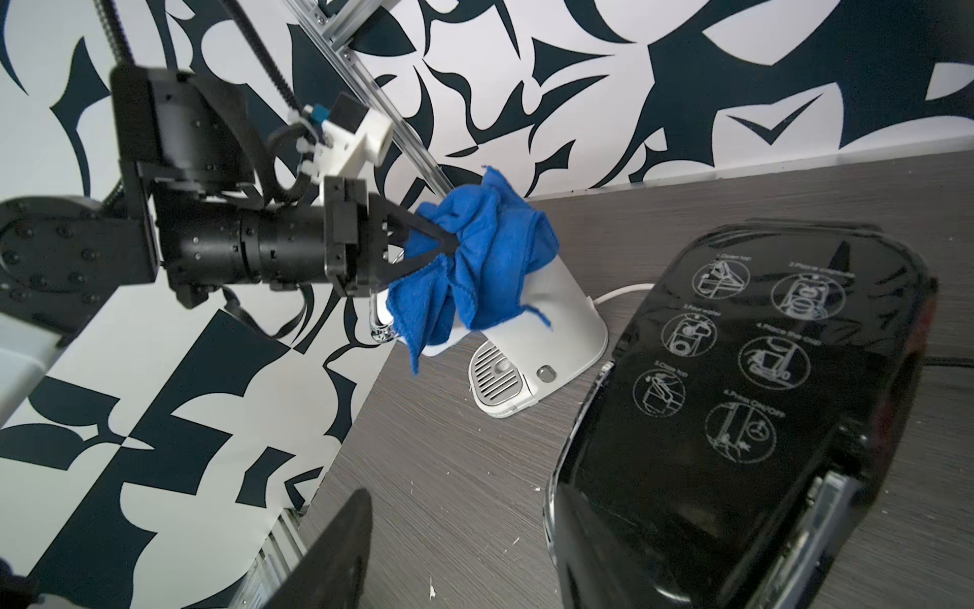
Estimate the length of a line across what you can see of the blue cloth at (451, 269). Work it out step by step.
Physical size ≈ 15.6 cm
Opposite edges: (388, 294), (553, 231)
Size in pixels = √((553 − 388)² + (294 − 231)²) = 177 px
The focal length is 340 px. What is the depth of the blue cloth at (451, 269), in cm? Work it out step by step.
Distance = focal length × physical size ÷ size in pixels = 340 × 15.6 ÷ 177 = 30.0 cm
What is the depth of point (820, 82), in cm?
37.2
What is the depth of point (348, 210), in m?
0.225
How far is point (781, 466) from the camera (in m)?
0.126
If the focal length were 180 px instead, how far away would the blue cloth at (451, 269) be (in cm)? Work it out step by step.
Distance = focal length × physical size ÷ size in pixels = 180 × 15.6 ÷ 177 = 15.9 cm
